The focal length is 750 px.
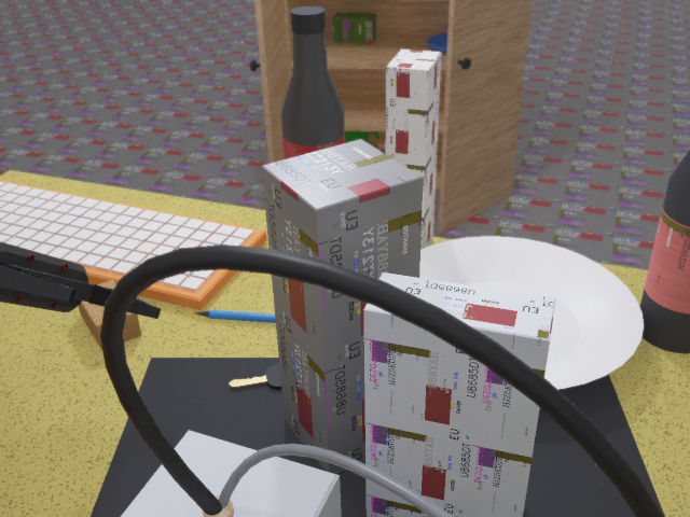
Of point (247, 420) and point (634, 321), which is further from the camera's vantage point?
point (634, 321)

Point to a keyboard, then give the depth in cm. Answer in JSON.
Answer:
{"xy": [116, 238], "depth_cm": 75.8}

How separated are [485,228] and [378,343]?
5.537 ft

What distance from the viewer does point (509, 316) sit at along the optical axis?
0.387 metres

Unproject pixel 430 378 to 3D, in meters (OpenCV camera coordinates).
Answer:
(0.046, 0.065, 0.407)

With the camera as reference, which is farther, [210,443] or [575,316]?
[575,316]

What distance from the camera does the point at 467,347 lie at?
26.5cm

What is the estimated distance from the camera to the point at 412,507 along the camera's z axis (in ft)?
1.530

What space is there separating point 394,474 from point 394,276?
4.95 inches

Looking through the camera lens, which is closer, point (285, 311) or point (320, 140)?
point (285, 311)

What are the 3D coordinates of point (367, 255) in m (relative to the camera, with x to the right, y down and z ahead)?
(0.013, -0.002, 0.435)

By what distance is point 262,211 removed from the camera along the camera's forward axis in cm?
83.4

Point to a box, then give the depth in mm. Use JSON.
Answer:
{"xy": [316, 323], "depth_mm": 447}

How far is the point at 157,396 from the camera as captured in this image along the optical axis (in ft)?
1.919

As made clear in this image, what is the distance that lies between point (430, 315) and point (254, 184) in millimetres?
2079

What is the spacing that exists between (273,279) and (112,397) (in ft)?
0.625

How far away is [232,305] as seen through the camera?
2.249 ft

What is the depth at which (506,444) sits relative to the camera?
1.361ft

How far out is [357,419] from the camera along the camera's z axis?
19.60 inches
